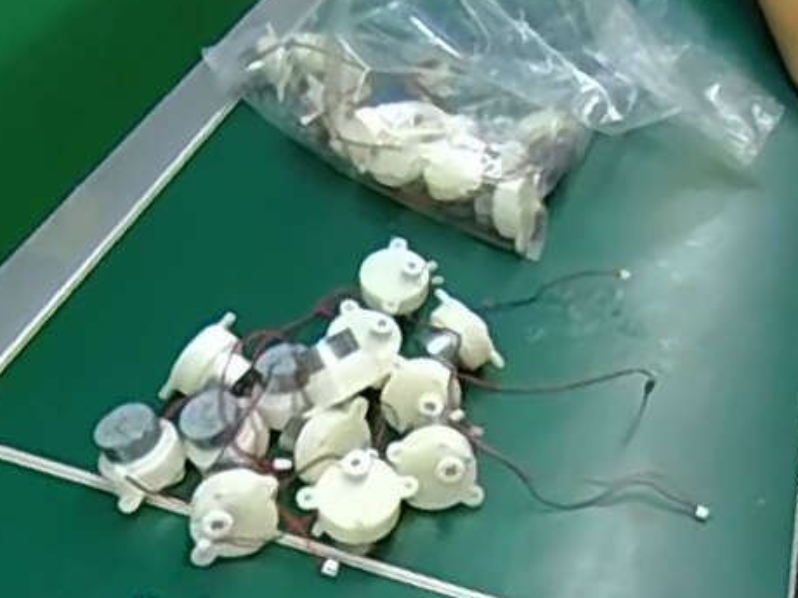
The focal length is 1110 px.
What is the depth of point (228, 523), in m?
0.409
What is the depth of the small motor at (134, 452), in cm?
44.1
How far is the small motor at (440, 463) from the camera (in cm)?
44.4
